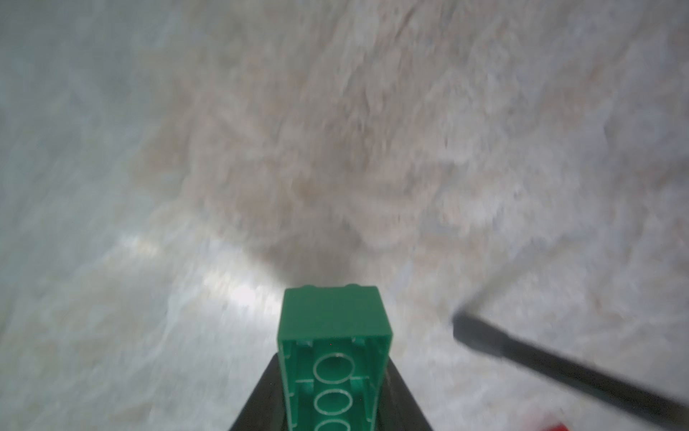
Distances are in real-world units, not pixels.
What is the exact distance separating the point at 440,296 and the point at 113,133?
14.8cm

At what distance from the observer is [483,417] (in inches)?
8.06

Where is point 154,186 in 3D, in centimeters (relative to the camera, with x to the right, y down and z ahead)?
(-5.9, -1.2, 7.8)

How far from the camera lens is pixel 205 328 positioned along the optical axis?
0.104 metres

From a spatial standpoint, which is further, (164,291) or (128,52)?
(164,291)

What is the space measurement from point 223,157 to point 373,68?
5.6cm

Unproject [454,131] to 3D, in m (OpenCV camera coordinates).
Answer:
(0.047, -0.035, 0.094)

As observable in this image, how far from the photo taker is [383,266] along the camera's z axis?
11.3cm

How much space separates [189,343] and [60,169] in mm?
75

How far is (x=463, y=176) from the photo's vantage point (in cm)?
10.4

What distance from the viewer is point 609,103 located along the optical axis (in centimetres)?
10.4

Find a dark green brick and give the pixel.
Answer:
[332,328]

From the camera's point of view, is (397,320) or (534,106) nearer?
(534,106)

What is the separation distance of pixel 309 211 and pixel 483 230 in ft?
0.283

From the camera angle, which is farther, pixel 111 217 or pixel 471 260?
pixel 471 260

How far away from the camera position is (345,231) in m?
0.101

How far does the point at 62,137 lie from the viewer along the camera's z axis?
68 millimetres

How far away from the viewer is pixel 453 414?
19.0 cm
